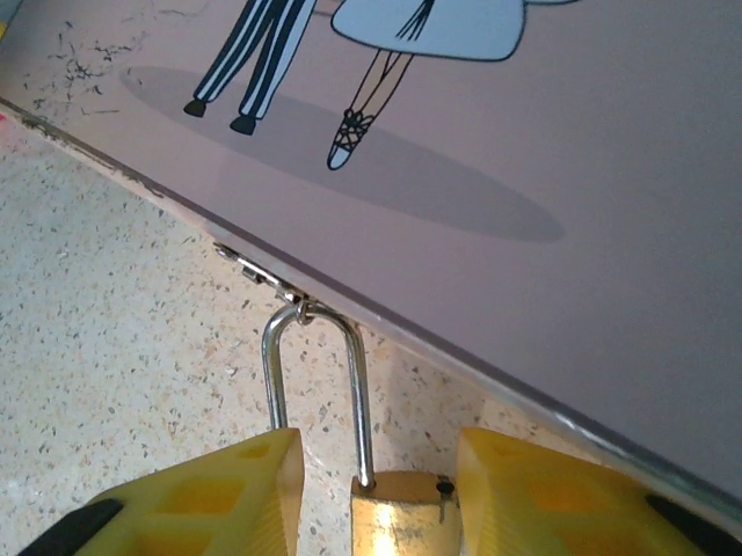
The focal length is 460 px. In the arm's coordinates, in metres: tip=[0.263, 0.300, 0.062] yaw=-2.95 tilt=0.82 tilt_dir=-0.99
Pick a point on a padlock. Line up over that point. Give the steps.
Padlock: at (406, 514)
Going straight down, the gripper lands at: (445, 438)
Error right in the picture ≈ -0.002 m
Error up in the picture ≈ -0.016 m
Picture right, in the arm's axes = (cos(yaw), sin(yaw)) = (cos(-2.95), sin(-2.95)) = (-0.982, -0.190)
Picture up, in the arm's axes = (-sin(yaw), cos(yaw)) = (0.190, -0.982)
Move = error right × picture right + error up × picture up = -0.002 × (-0.982, -0.190) + (-0.016) × (0.190, -0.982) = (-0.001, 0.016) m
Target = tip + move = (0.263, 0.300) + (-0.001, 0.016) = (0.262, 0.316) m
Length of the move = √((-0.001)² + 0.016²) = 0.016 m
Already lined up (within 0.02 m)? 0.016 < 0.02, so yes
